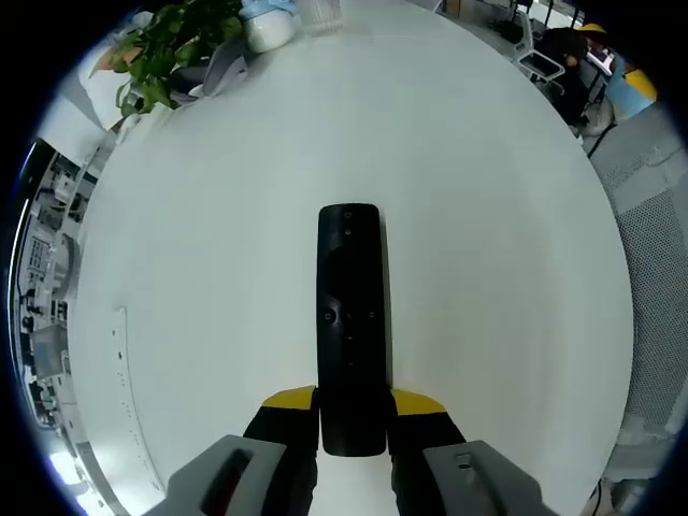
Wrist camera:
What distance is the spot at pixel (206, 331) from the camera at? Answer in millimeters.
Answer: 148 mm or so.
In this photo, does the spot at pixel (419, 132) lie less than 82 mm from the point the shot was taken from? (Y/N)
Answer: N
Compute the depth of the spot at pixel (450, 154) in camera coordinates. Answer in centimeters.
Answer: Looks like 15.5 cm.
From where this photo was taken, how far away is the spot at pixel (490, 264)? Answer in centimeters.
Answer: Its depth is about 13.5 cm.
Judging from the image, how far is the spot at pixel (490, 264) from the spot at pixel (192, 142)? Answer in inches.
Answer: ~14.2 in
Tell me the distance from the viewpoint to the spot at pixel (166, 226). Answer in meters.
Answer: Around 0.178 m.
